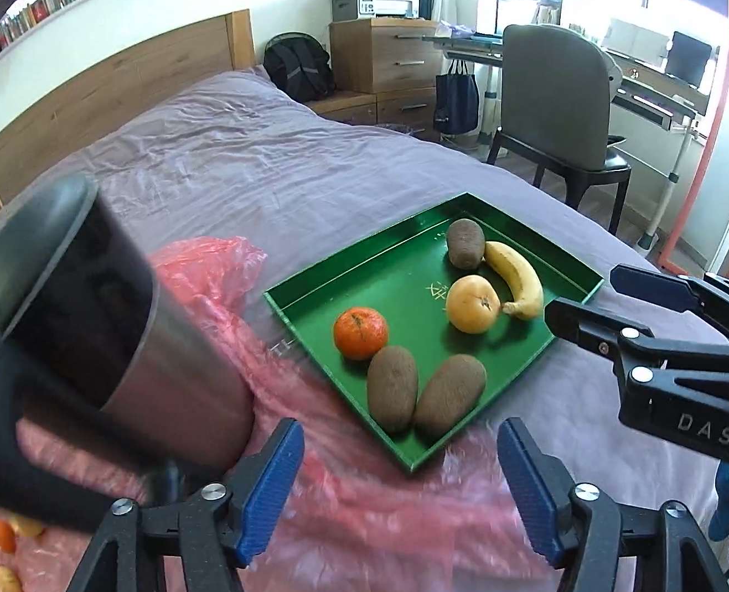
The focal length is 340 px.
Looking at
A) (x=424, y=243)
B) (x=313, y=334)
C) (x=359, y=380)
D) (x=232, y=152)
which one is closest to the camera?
(x=359, y=380)

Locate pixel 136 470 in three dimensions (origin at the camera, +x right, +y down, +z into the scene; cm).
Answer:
(-14.5, 10.0, 15.5)

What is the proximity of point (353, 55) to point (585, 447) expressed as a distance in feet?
6.077

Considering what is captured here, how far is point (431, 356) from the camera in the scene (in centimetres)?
29.3

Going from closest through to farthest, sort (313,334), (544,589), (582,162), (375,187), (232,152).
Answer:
(544,589)
(313,334)
(375,187)
(232,152)
(582,162)

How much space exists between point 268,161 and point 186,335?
0.543 meters

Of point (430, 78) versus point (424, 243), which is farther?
point (430, 78)

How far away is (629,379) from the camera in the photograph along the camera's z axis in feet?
0.255

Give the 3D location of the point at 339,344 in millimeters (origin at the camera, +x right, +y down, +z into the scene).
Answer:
(-22, 41, 285)

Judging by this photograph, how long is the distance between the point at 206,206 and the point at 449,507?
1.864ft

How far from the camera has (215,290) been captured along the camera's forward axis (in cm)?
34.3

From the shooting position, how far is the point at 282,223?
0.459 metres

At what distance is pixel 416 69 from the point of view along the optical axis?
4.938 ft

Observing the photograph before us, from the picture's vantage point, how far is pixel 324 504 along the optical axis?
19.7cm

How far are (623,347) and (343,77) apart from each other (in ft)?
6.334

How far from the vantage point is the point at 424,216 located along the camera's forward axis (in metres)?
0.414

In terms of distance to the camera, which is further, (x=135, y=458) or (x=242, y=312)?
(x=242, y=312)

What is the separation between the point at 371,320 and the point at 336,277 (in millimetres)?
104

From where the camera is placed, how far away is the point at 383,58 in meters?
1.383

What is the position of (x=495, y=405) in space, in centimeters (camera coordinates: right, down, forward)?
(10.5, 8.7, 24.9)

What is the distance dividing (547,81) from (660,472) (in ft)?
3.455

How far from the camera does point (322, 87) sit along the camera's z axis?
1.453m

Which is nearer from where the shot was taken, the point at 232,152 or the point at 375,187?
the point at 375,187
